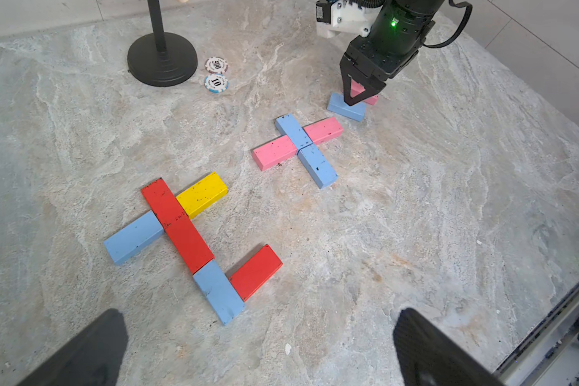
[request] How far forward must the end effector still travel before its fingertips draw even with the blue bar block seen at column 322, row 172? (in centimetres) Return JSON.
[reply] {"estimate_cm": 29.1}
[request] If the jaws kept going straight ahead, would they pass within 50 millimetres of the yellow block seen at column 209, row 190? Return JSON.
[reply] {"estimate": false}
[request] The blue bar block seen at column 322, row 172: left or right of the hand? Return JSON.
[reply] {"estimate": "right"}
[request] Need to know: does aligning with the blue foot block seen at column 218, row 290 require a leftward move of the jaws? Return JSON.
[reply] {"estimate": true}
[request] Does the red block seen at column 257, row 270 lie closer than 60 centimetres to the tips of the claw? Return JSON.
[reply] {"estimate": true}
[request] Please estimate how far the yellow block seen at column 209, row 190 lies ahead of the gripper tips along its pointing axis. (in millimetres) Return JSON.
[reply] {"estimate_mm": 247}
